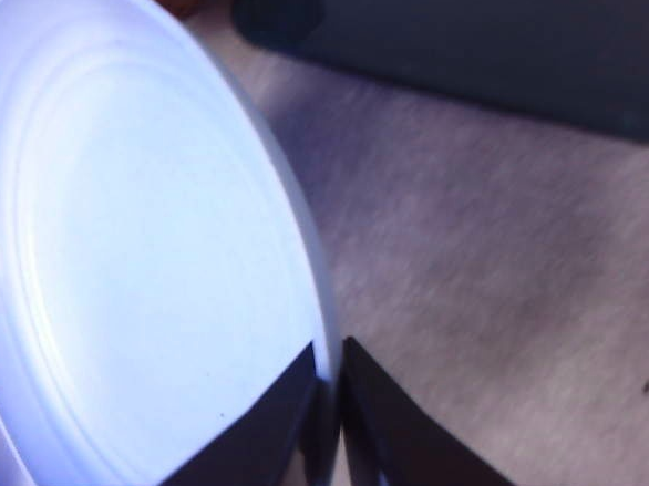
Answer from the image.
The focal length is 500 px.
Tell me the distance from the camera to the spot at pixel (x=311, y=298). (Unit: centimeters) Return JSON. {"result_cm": 9.5}
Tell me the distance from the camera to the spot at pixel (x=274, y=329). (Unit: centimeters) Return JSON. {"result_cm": 13.9}
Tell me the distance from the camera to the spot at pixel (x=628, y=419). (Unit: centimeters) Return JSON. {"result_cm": 21.1}
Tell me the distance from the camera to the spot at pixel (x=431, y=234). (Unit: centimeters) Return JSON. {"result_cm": 25.4}
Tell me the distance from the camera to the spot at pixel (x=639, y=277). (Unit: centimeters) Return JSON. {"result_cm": 21.5}
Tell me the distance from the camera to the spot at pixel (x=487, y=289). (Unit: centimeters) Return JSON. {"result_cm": 24.0}
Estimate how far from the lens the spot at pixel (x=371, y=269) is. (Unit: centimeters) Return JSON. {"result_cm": 26.4}
